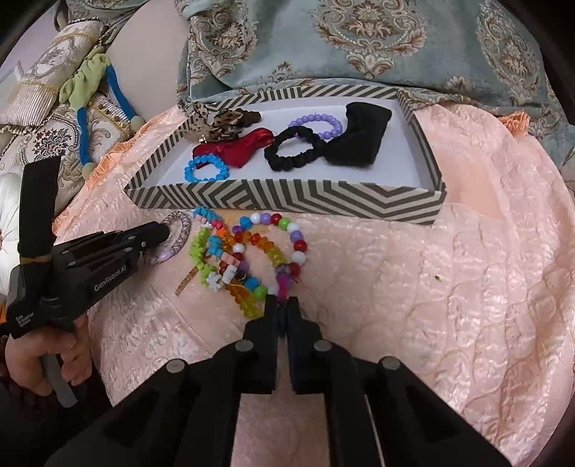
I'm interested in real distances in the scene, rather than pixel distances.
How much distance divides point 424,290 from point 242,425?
0.14 m

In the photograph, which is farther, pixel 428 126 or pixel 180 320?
pixel 428 126

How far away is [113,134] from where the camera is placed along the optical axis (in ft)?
1.90

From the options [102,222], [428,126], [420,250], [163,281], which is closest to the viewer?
[420,250]

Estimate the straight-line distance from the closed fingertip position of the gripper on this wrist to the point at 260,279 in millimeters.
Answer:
27

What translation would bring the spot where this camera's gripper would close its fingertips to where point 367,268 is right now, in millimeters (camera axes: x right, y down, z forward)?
(57, -21, 5)

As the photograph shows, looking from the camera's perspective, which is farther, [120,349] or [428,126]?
[428,126]

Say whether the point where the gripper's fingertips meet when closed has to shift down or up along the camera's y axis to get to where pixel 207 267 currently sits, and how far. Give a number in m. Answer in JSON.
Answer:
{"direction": "up", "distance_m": 0.020}

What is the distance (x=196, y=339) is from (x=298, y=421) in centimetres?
8.2

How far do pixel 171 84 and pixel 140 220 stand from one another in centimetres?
59.1

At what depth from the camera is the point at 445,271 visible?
0.385 ft

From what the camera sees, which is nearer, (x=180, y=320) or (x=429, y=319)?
(x=429, y=319)

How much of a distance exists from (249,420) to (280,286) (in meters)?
0.09

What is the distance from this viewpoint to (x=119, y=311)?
16.0 centimetres

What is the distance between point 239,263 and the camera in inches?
6.12

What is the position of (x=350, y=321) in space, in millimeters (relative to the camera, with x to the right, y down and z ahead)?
(42, 44, 118)

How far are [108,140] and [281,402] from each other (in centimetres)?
91.3

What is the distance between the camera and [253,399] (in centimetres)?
9.9

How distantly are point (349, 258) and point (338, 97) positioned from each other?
26.2 cm

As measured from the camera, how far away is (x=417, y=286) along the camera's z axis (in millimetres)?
118

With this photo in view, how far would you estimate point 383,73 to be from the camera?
0.847 ft

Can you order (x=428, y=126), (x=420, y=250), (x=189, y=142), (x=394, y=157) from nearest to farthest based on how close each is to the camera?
1. (x=420, y=250)
2. (x=394, y=157)
3. (x=428, y=126)
4. (x=189, y=142)

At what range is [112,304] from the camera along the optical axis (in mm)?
167

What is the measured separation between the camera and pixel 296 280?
0.463ft

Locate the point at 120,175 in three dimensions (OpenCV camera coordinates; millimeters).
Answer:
(-345, -155, 378)

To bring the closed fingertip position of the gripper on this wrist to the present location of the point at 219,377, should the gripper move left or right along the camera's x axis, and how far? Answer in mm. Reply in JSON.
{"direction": "left", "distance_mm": 20}

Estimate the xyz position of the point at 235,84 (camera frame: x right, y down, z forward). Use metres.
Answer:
(-0.092, -0.351, 0.383)
